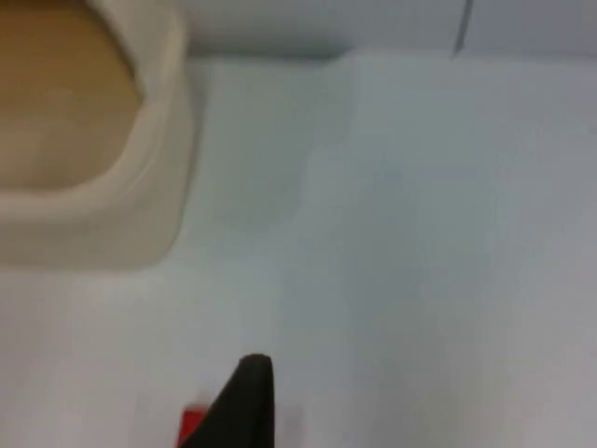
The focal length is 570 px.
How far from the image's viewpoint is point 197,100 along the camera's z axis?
632mm

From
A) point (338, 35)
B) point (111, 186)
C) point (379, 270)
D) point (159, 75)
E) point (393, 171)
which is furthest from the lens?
point (338, 35)

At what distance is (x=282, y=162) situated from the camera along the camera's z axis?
0.58 meters

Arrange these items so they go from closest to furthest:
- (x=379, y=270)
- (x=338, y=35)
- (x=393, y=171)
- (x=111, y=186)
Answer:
(x=111, y=186) → (x=379, y=270) → (x=393, y=171) → (x=338, y=35)

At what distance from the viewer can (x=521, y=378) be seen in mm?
455

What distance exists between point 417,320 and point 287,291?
114 mm

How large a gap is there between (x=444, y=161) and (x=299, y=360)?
0.25m

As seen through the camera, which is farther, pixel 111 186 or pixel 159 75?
pixel 159 75

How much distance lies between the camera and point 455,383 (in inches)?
17.90

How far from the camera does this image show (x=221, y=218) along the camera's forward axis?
1.795 ft

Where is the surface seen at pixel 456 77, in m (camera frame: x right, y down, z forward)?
(0.176, -0.180, 0.634)

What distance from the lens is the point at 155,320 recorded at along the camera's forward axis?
1.621 feet

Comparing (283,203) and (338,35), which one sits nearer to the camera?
(283,203)

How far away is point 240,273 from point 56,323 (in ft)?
0.54

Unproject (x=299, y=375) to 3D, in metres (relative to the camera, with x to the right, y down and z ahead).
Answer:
(0.002, 0.110, 0.463)

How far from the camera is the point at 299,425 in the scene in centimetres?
44.2

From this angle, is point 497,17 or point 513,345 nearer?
point 513,345

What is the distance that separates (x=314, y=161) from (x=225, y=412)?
19.79 inches

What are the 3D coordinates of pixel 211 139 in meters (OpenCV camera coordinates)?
(-0.091, -0.107, 0.601)

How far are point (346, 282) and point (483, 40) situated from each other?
34.8cm

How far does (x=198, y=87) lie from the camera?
25.30 inches

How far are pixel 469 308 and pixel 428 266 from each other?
5.1 cm

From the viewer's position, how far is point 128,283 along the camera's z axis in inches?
20.24
